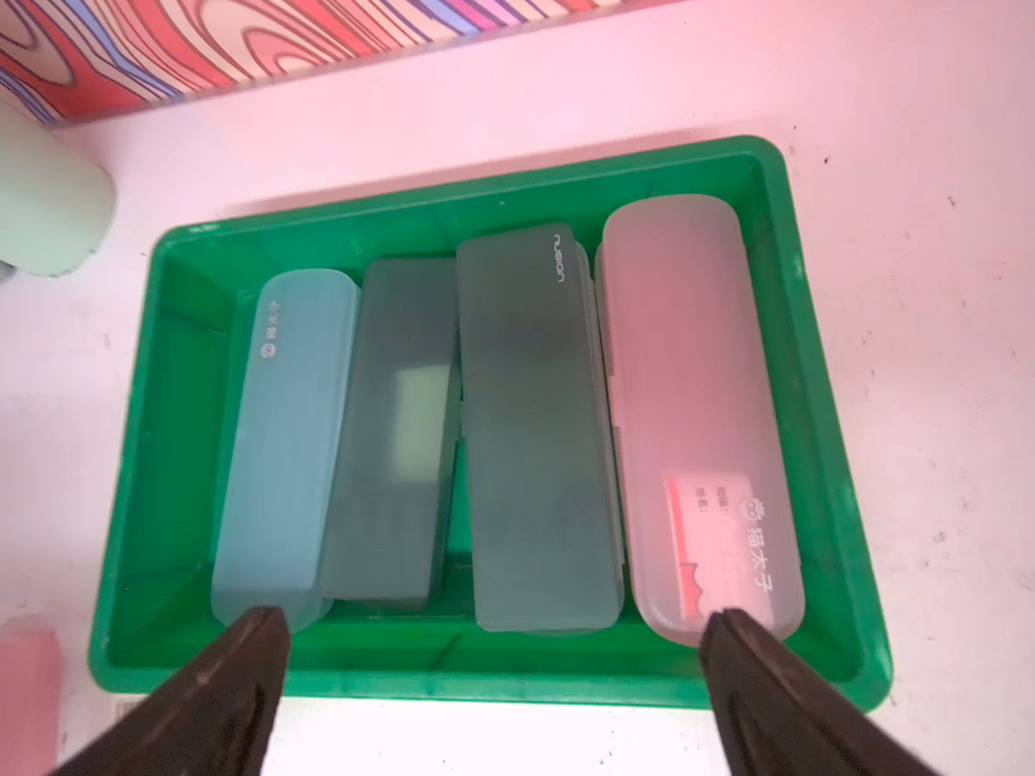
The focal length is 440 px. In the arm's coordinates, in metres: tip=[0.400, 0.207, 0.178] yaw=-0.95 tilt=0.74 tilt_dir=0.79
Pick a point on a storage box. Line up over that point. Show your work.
Storage box: at (440, 671)
Going straight down, the gripper lands at: (550, 569)
Gap right in the image ≈ -0.050 m
Gap up in the image ≈ -0.041 m
Image right, in the arm's axes = (cos(yaw), sin(yaw)) = (cos(-0.95), sin(-0.95)) = (0.582, -0.813)
Image up, in the arm's axes = (-sin(yaw), cos(yaw)) = (0.813, 0.582)
Move = gap right × image right + gap up × image up = -0.050 × (0.582, -0.813) + (-0.041) × (0.813, 0.582) = (-0.062, 0.017) m
New position = tip + move = (0.400, 0.207) + (-0.062, 0.017) = (0.338, 0.224) m
Length of the move = √((-0.062)² + 0.017²) = 0.064 m
Lined up before moving (within 0.02 m)? 0.064 ≥ 0.02, so no
